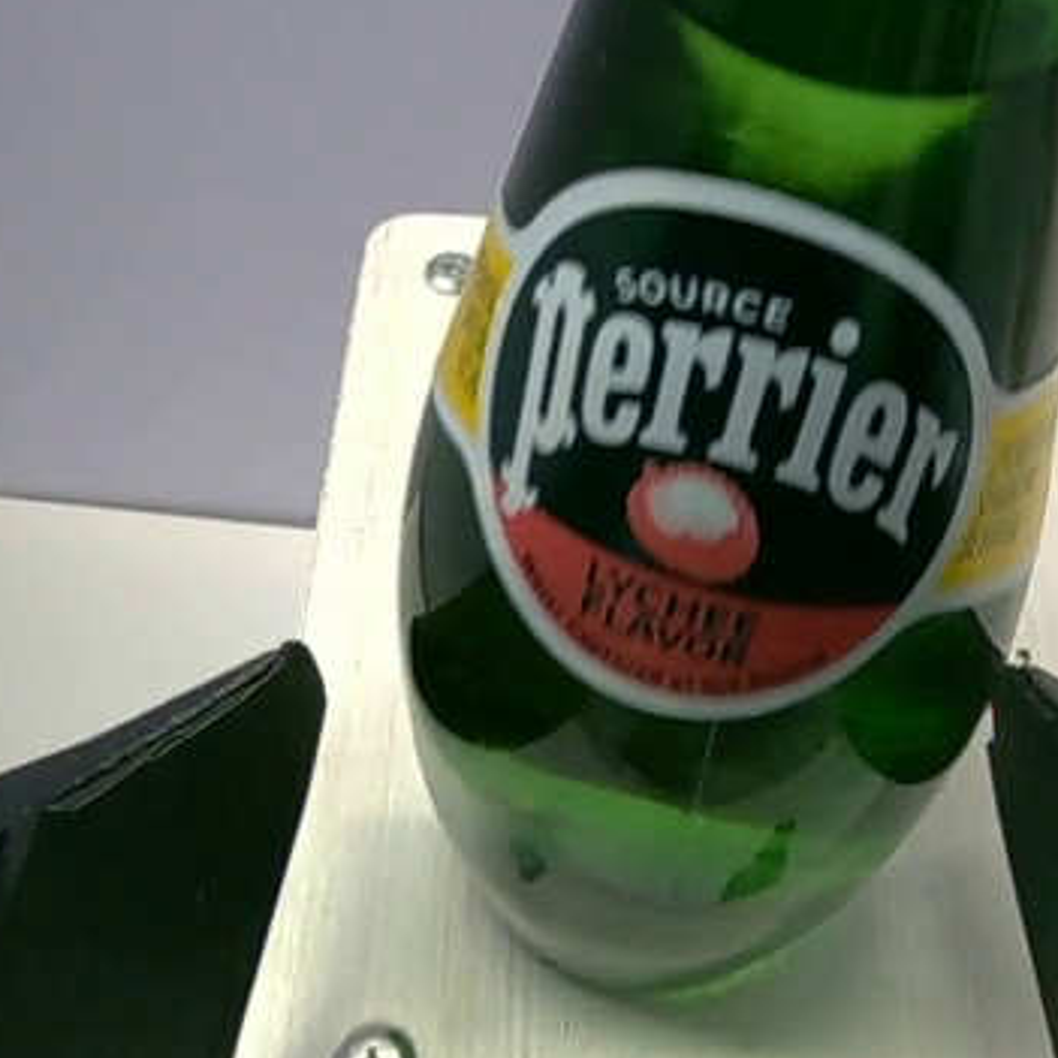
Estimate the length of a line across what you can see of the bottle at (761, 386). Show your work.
True span ≈ 5.0 cm
Endpoints: (448, 340), (1054, 429)
Span in the image = √((1054 - 448)² + (429 - 340)²) = 613 px
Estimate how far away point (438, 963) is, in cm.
17.7
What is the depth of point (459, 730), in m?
0.116
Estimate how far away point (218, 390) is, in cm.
54.2
